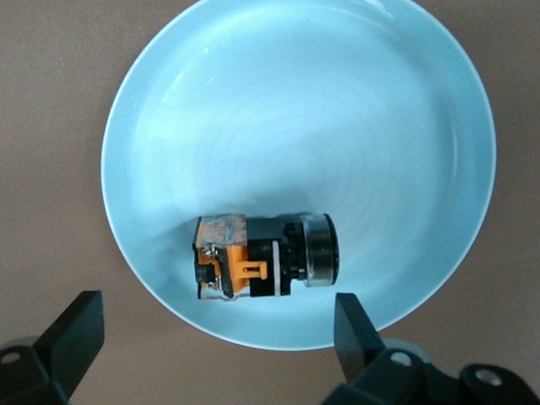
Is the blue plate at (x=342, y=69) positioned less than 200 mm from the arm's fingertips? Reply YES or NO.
YES

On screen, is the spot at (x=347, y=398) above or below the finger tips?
below

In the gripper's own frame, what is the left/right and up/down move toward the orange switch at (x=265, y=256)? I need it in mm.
20 right and 20 up

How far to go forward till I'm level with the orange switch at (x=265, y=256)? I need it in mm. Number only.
15

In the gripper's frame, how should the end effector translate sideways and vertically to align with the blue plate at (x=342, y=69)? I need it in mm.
58 right and 106 up

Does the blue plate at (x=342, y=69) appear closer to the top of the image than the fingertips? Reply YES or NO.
YES

